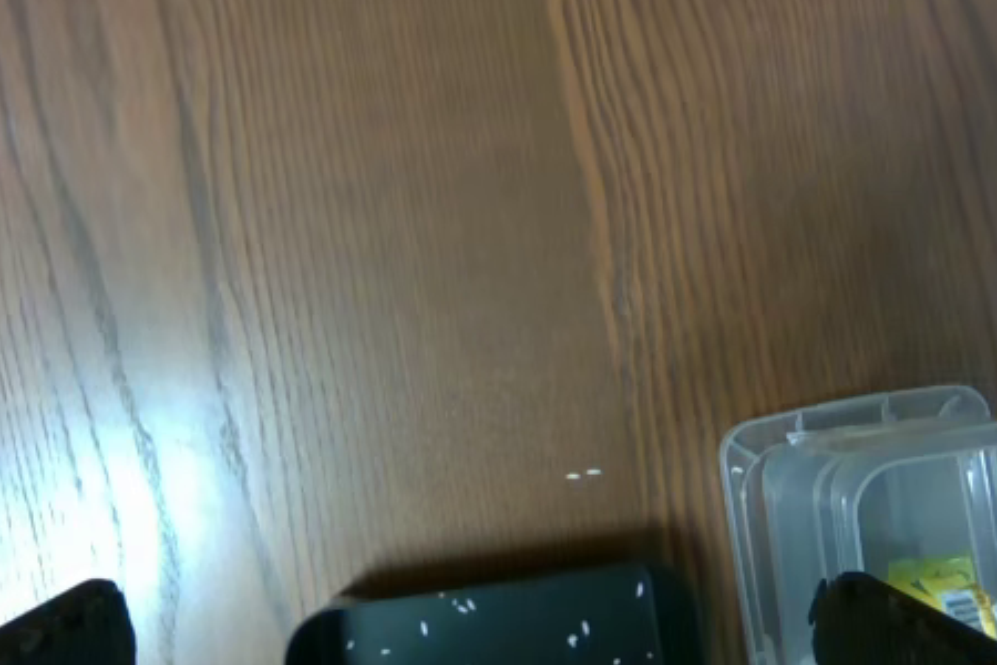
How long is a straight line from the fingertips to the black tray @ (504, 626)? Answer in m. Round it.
0.28
